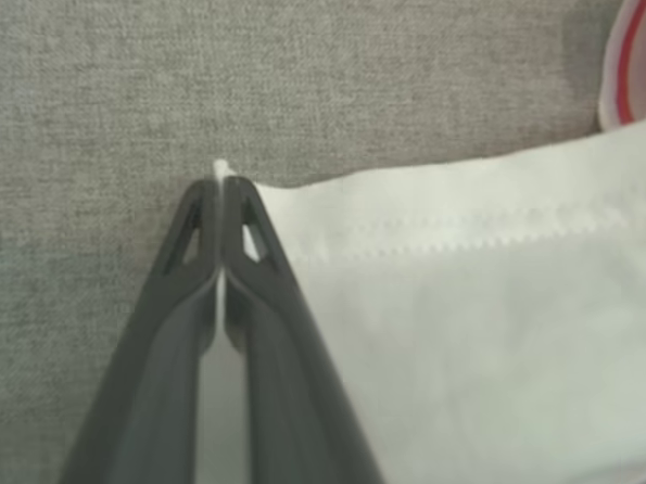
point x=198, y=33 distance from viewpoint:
11.1 cm
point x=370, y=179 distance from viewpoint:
12.5 cm
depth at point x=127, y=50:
10.6 cm
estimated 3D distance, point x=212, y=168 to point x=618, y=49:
11.2 cm
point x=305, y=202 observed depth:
11.8 cm
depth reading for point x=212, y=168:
11.1 cm
